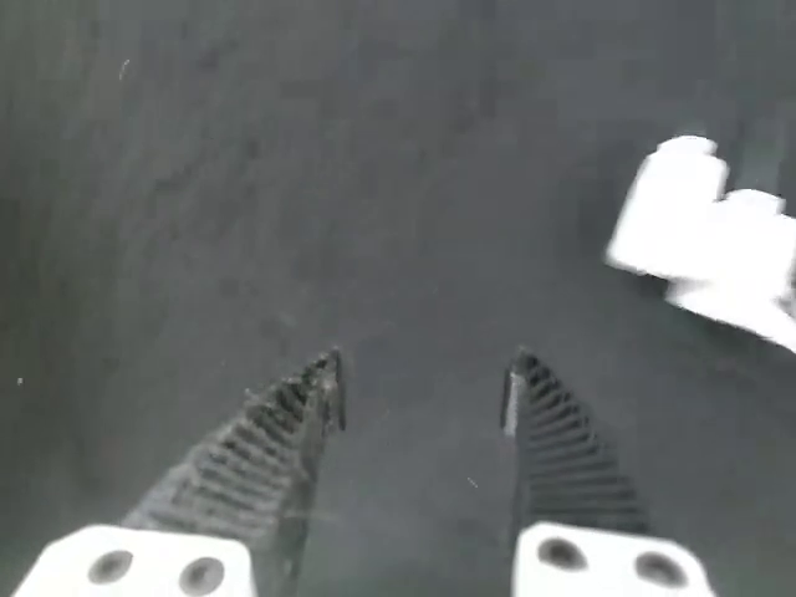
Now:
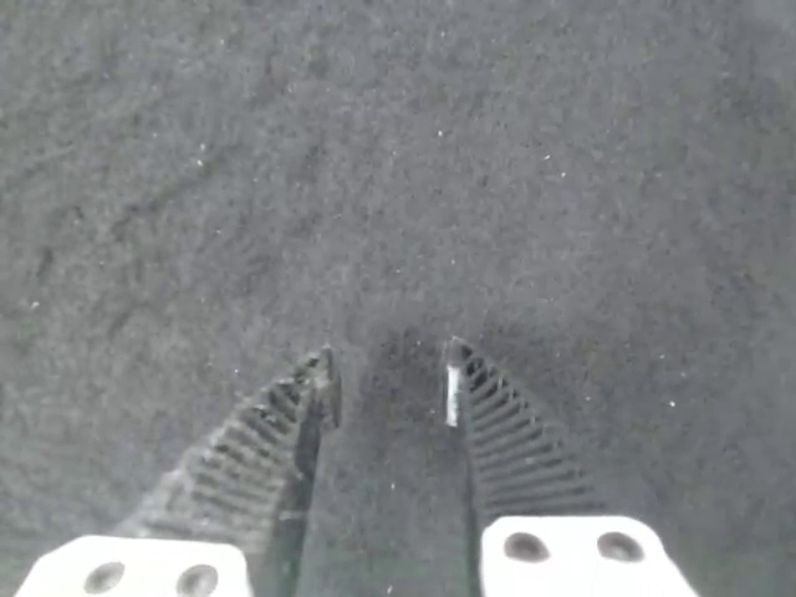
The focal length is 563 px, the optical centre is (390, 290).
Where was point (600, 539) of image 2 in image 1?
on the gripper
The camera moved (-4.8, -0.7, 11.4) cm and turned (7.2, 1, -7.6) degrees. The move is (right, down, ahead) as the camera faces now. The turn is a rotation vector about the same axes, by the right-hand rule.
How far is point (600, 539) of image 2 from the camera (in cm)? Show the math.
In image 1: it moves with the camera, so can't triangulate
Depth by eye ~ 7.6 cm
